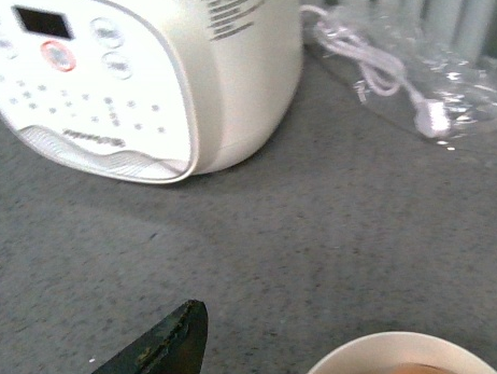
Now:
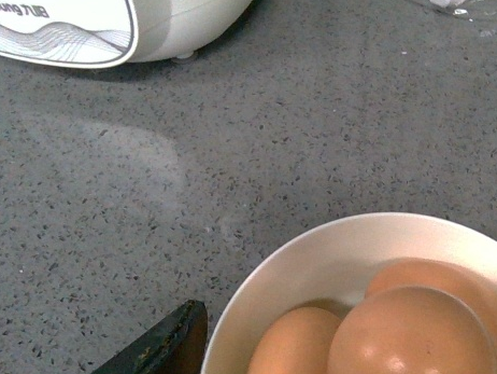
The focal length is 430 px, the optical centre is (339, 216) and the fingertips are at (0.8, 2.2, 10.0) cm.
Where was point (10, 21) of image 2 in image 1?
[88, 145]
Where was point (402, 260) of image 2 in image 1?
[409, 366]
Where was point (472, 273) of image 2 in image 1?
out of view
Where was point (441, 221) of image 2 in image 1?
[439, 341]
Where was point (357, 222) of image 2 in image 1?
[375, 338]
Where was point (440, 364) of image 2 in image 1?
out of view
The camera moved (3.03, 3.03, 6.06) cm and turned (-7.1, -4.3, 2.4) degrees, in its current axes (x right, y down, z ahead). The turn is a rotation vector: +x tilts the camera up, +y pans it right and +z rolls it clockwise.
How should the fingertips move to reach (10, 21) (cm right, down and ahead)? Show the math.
Same point in image 1: (88, 145)
Lens distortion: small
Without the rotation = (88, 145) rotated by (7.1, 4.3, -2.4) degrees = (120, 103)
Parallax in x = 120 - 10 = 110 px
Pixels from centre = 120 - 339 = -219 px
Depth = (focal length × move right - pixels from centre × move ahead) / parallax = (430 × 3.03 - (-219) × 6.06) / 110 = (1302.9 - (-1327.14)) / 110 = 2630.04 / 110 = 23.9 cm
Right of the camera ≈ -18.6 cm
Down from the camera ≈ -11.0 cm
Offset = (right, down, depth) - fingertips = (-18.6, -11.0, 23.9) - (0.8, 2.2, 10.0) = (-19.4, -13.2, 13.9) cm
Between the fingers? no
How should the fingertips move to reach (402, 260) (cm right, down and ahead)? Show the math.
Same point in image 1: (409, 366)
Lens distortion: small
Without the rotation = (409, 366) rotated by (7.1, 4.3, -2.4) degrees = (445, 307)
Parallax in y = 307 - 260 = 47 px
Pixels from centre = 307 - 216 = 91 px
Depth = (focal length × move down - pixels from centre × move ahead) / parallax = (430 × 3.03 - 91 × 6.06) / 47 = (1302.9 - 551.46) / 47 = 751.44 / 47 = 16.0 cm
Right of the camera = (x - centre x) × depth / focal length = (402 - 339) × 16.0 / 430 = 2.3 cm
Down from the camera = (y - centre y) × depth / focal length = (260 - 216) × 16.0 / 430 = 1.6 cm
Offset = (right, down, depth) - fingertips = (2.3, 1.6, 16.0) - (0.8, 2.2, 10.0) = (1.5, -0.6, 6.0) cm
Between the fingers? no
